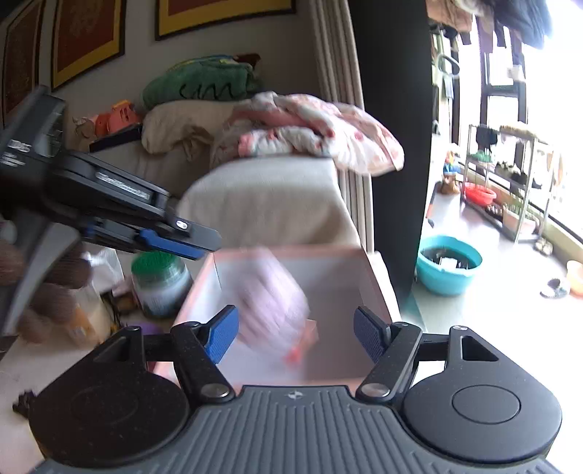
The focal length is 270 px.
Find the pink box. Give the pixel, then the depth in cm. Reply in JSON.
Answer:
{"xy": [375, 288], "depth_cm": 26.8}

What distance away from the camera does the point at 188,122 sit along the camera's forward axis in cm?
85.2

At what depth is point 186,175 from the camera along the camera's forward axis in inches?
38.80

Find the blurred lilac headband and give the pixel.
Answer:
[271, 302]

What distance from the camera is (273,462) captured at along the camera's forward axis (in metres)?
0.036

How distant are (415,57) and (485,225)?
5.219 ft

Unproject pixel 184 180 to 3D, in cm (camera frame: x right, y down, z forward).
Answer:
(-44.1, -25.7, 99.4)

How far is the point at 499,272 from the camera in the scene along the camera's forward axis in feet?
3.997

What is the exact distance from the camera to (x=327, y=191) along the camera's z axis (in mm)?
382

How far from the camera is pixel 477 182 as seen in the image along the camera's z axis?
7.562 ft

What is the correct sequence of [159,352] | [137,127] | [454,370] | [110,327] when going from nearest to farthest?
[454,370], [159,352], [110,327], [137,127]

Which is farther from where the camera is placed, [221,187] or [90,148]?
[90,148]

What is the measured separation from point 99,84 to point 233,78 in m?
0.937

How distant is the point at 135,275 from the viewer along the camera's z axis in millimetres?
286

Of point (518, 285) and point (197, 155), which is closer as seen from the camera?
point (197, 155)

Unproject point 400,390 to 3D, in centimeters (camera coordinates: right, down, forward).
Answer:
(2.6, 3.6, 5.7)

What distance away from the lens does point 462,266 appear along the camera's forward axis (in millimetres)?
1178

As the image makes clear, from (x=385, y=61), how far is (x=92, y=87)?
1.508 m

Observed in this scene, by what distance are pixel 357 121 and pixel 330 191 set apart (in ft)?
0.889
